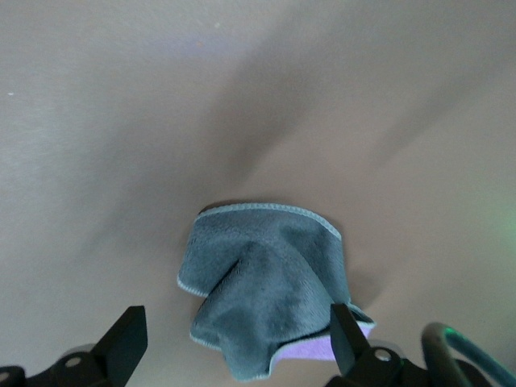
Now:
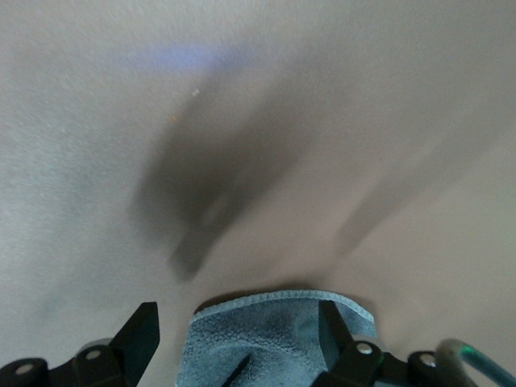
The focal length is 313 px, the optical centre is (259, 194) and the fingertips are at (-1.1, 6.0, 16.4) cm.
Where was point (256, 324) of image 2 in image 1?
[247, 221]
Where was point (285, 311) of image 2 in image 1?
[270, 216]
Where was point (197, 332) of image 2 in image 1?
[200, 226]
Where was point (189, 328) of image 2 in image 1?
[193, 224]
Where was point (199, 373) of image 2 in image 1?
[199, 264]
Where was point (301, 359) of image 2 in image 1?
[281, 251]
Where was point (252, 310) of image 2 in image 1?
[245, 213]
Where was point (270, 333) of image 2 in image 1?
[257, 228]
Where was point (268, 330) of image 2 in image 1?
[256, 225]
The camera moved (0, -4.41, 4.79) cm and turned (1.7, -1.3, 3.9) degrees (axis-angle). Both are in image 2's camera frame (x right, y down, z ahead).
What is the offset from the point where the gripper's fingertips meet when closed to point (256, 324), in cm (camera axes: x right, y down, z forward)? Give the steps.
In image 1: (247, 221)
Lens distortion: small
With the camera's turn undone = (247, 221) rotated by (-1.7, 1.3, -3.9) degrees = (256, 231)
Parallax in y = 231 - 324 = -93 px
Pixels from centre = 231 - 194 = 37 px
Depth = (focal length * move down - pixels from centre * move ahead) / parallax = (313 * (-4.41) - 37 * 4.79) / (-93) = (-1380.33 - 177.23) / (-93) = -1557.56 / (-93) = 16.7 cm
Right of the camera = (x - centre x) * depth / focal length = (256 - 259) * 16.7 / 313 = -0.2 cm
Down from the camera = (y - centre y) * depth / focal length = (324 - 194) * 16.7 / 313 = 6.9 cm
From the fingertips = (right, down, depth) - fingertips = (-0.2, 6.9, 16.7) - (-1.1, 6.0, 16.4) = (0.9, 0.9, 0.3) cm
Would the fingertips close on that exact spot? maybe
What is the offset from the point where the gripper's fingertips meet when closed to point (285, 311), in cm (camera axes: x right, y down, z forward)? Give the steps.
In image 1: (270, 216)
Lens distortion: small
With the camera's turn undone = (270, 216) rotated by (-1.7, 1.3, -3.9) degrees = (279, 224)
Parallax in y = 224 - 311 = -87 px
Pixels from centre = 224 - 194 = 30 px
Depth = (focal length * move down - pixels from centre * move ahead) / parallax = (313 * (-4.41) - 30 * 4.79) / (-87) = (-1380.33 - 143.7) / (-87) = -1524.03 / (-87) = 17.5 cm
Right of the camera = (x - centre x) * depth / focal length = (285 - 259) * 17.5 / 313 = 1.5 cm
Down from the camera = (y - centre y) * depth / focal length = (311 - 194) * 17.5 / 313 = 6.5 cm
From the fingertips = (right, down, depth) - fingertips = (1.5, 6.5, 17.5) - (-1.1, 6.0, 16.4) = (2.6, 0.5, 1.1) cm
Would the fingertips close on that exact spot? maybe
